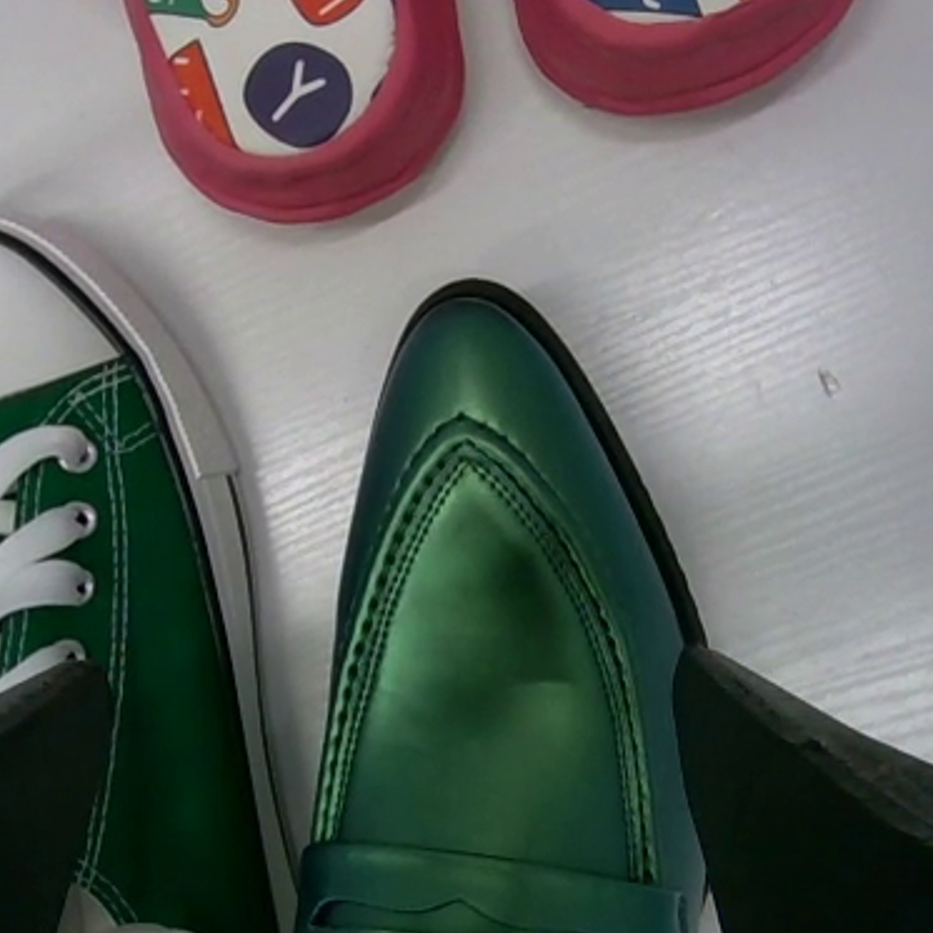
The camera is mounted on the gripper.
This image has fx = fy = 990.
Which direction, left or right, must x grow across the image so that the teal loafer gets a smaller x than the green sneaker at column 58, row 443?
Left.
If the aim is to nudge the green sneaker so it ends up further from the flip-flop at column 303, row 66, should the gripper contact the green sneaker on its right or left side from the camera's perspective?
Right.
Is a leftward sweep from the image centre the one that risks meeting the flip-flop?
Yes.
